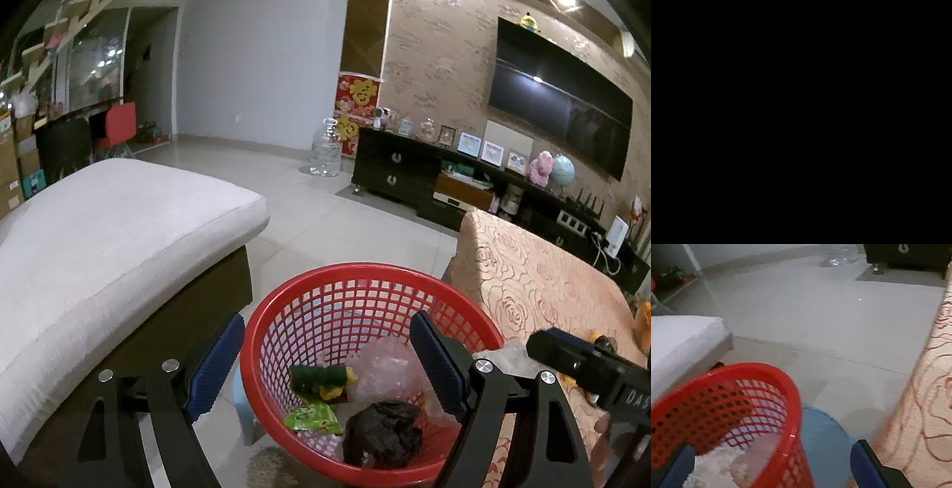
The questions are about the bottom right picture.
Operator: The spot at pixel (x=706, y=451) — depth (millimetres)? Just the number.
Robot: 300
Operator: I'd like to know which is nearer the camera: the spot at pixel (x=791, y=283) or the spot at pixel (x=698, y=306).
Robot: spot at pixel (x=791, y=283)
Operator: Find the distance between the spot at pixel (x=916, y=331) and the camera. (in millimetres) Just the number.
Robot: 942
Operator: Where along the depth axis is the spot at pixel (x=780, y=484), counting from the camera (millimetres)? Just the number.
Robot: 148
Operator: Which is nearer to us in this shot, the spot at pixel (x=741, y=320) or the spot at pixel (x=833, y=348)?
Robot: spot at pixel (x=833, y=348)
